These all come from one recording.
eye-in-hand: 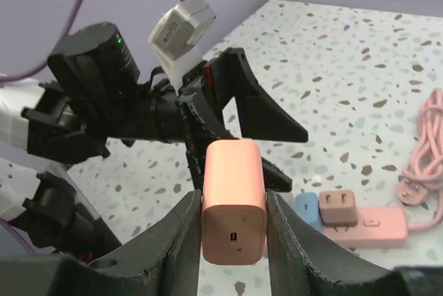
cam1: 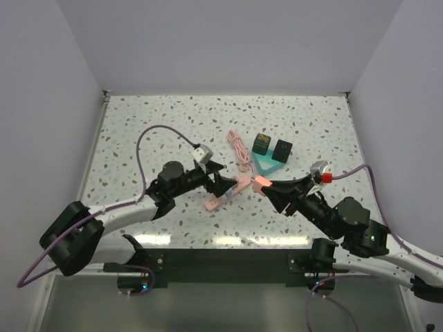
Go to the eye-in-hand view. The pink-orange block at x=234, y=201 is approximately 2.4 cm in width.
